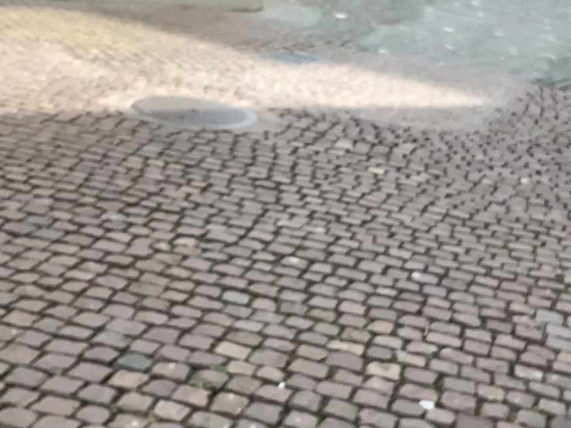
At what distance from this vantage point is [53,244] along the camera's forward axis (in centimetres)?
398

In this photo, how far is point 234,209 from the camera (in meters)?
4.66

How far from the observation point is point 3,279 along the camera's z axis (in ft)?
11.8

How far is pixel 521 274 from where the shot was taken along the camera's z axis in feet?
14.1

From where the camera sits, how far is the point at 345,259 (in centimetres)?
421

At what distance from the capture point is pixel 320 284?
391 centimetres

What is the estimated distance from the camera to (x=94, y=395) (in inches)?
114

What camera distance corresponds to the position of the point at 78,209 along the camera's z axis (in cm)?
441
